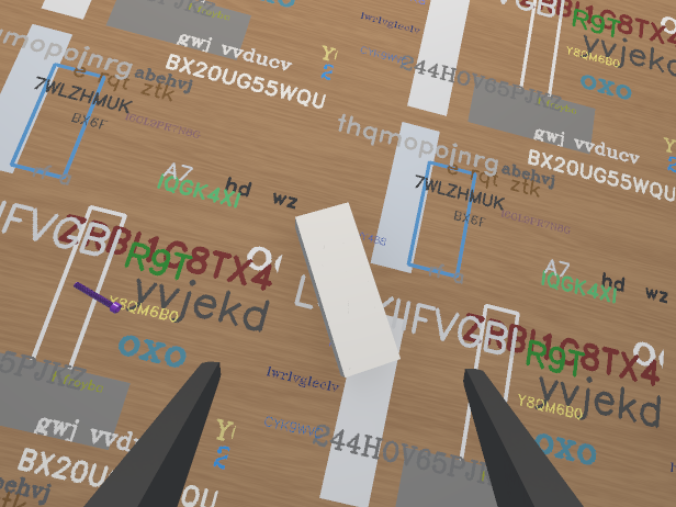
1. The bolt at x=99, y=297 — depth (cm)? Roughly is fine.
Approximately 21 cm
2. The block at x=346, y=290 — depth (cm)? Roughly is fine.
Approximately 20 cm
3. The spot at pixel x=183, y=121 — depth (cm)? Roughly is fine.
Approximately 23 cm
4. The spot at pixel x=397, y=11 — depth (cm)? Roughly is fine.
Approximately 26 cm
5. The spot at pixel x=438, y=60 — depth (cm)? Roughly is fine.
Approximately 25 cm
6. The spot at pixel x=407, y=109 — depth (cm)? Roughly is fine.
Approximately 24 cm
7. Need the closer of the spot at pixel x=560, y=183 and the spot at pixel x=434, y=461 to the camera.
The spot at pixel x=434, y=461
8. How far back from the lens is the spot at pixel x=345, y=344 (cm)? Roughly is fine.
Approximately 20 cm
